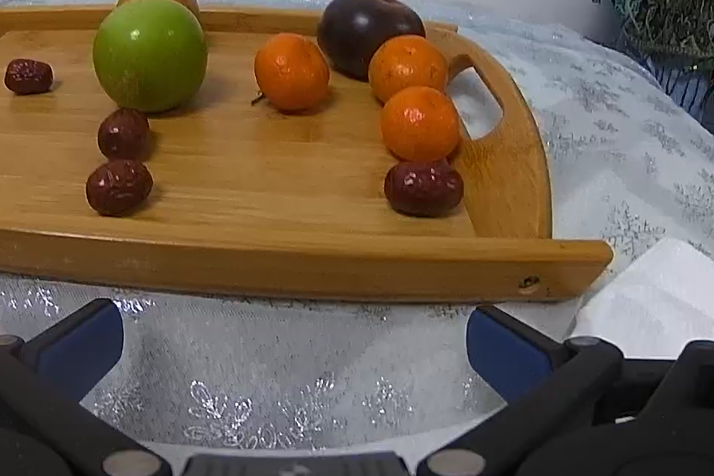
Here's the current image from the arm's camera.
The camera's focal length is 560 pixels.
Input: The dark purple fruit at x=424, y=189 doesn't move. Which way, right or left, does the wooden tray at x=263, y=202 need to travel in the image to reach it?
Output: Right
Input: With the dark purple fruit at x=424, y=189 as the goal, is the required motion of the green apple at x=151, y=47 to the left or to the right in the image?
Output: Right
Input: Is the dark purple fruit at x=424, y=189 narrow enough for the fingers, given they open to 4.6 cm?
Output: Yes
